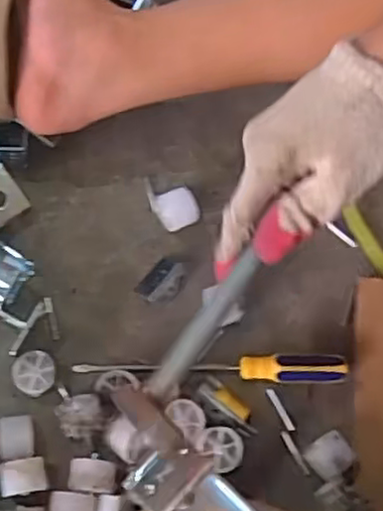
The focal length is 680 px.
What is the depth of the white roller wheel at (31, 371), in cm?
56.0
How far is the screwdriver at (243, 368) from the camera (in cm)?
57.0
